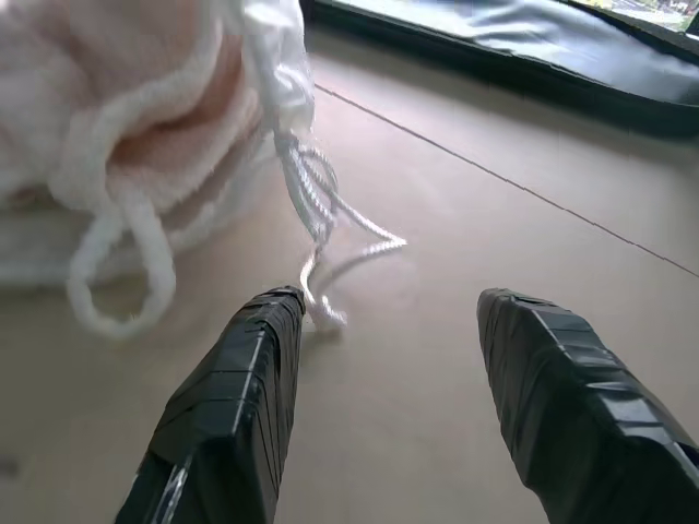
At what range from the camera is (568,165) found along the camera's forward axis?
0.24 meters

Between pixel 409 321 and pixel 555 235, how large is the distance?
0.295 ft

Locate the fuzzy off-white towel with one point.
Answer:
(119, 119)

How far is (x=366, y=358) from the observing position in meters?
0.14

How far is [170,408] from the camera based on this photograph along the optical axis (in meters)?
0.06

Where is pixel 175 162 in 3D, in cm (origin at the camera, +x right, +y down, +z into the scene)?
(-5.0, -2.9, 12.6)

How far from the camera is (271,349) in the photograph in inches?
2.82

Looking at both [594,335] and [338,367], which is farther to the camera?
[338,367]

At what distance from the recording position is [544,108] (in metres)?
0.28

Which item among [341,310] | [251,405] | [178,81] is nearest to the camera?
[251,405]

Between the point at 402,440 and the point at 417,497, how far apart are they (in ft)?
0.05

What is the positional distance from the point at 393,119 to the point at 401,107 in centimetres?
1.6

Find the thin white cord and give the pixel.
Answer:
[328,236]

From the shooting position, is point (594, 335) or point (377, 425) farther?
point (377, 425)

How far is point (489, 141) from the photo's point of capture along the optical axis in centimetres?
24.4

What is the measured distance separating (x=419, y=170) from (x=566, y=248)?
0.08 meters

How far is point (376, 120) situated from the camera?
0.25 meters

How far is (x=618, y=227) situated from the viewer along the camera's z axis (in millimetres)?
203

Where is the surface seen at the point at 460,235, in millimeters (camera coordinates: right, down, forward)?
(51, -12, 189)
